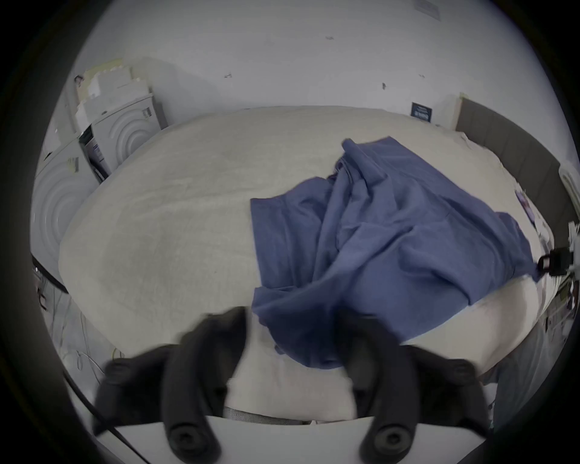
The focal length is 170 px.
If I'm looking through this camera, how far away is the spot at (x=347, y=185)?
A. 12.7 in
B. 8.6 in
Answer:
B
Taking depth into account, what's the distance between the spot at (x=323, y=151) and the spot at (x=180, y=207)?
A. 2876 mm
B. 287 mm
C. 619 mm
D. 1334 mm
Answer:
B
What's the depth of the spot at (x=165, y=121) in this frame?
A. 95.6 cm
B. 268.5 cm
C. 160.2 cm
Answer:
A
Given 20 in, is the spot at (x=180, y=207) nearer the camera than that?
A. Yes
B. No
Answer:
A
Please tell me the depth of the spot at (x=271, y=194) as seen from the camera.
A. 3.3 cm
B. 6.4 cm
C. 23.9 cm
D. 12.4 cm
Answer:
C
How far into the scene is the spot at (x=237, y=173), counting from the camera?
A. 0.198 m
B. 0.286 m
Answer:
B
